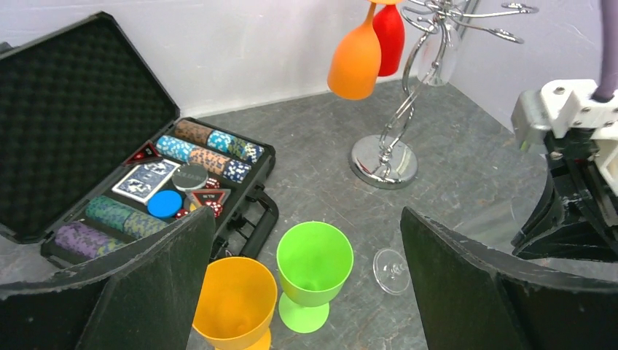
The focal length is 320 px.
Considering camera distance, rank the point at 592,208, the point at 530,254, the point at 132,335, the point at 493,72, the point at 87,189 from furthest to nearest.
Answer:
1. the point at 493,72
2. the point at 87,189
3. the point at 530,254
4. the point at 592,208
5. the point at 132,335

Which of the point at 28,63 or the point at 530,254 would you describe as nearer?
the point at 530,254

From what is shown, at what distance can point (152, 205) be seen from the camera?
483 mm

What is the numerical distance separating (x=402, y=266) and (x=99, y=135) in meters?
0.546

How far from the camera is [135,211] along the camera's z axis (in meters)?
0.464

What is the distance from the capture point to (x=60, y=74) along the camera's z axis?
465 mm

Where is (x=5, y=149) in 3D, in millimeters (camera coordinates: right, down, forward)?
(-408, -35, 413)

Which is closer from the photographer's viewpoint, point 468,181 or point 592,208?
point 592,208

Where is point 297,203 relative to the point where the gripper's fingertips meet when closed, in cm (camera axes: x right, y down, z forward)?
(-2.8, 3.3, 43.5)

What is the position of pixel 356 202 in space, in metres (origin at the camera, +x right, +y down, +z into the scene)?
(0.081, 0.050, 0.600)

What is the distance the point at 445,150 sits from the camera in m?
0.728

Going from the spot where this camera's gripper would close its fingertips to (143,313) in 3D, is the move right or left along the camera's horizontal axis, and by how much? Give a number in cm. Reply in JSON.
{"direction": "left", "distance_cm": 4.4}

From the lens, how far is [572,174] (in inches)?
8.64

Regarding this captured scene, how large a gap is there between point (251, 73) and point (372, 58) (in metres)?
0.351

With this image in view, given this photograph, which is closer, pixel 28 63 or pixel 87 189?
pixel 28 63

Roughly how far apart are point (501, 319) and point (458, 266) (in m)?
0.021

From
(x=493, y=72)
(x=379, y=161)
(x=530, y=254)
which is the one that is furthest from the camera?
(x=493, y=72)

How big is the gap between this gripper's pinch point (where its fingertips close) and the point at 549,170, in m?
0.206

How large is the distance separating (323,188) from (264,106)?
282 mm

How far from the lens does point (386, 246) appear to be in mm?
545

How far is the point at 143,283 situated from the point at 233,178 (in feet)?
1.521

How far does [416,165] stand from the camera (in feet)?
2.160

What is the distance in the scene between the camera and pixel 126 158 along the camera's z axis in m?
0.538

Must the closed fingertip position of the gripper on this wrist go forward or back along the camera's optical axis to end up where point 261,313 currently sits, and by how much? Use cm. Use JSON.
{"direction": "forward", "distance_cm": 19.8}

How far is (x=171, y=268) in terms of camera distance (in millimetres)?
101

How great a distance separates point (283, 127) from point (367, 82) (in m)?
0.271

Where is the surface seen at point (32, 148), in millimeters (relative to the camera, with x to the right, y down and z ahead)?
(-395, -39, 437)
